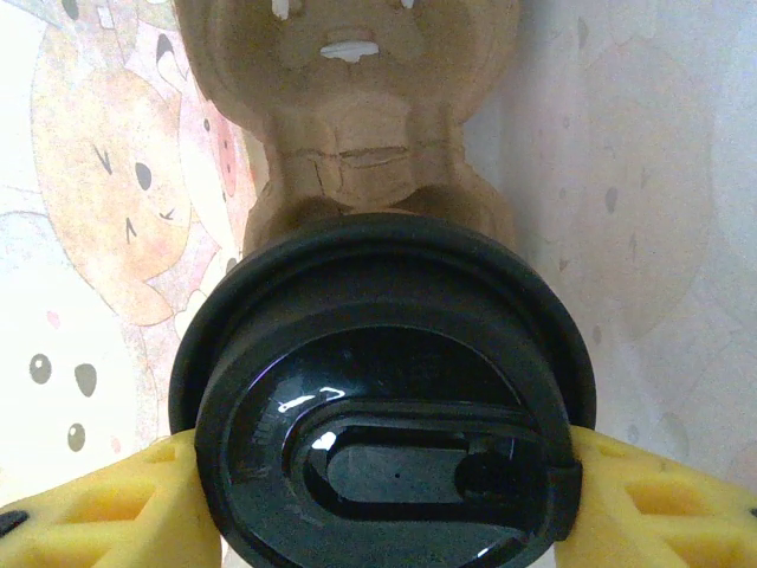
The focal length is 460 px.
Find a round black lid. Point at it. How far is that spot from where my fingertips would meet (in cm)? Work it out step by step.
Where the fingertips would meet: at (385, 459), depth ~ 9.3 cm
Round black lid: at (382, 379), depth ~ 7.6 cm
Ahead = object depth - fingertip depth = 7.6 - 9.3 = -1.7 cm
Right of the fingertips ~ -0.1 cm
Down from the fingertips ~ -2.0 cm
Straight-line distance = sqrt(ahead**2 + right**2 + down**2) = sqrt((-1.7)**2 + (-0.1)**2 + (-2.0)**2) = 2.6 cm
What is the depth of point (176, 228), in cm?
14.0
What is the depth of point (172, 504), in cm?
6.9
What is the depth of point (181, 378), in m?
0.090
